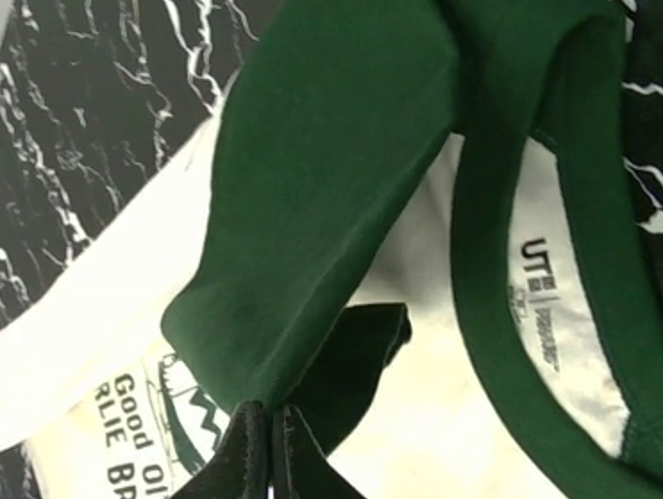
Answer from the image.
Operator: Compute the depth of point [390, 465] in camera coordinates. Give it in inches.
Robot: about 12.9 inches
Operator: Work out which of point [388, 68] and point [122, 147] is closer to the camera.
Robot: point [388, 68]
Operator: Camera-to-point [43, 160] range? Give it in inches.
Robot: about 21.8 inches
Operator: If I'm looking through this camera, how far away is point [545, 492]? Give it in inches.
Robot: about 10.9 inches
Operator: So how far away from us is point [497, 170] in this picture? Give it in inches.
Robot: about 10.6 inches
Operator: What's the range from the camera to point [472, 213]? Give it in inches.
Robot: about 11.0 inches
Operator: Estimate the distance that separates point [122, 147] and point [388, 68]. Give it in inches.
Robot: about 9.8 inches
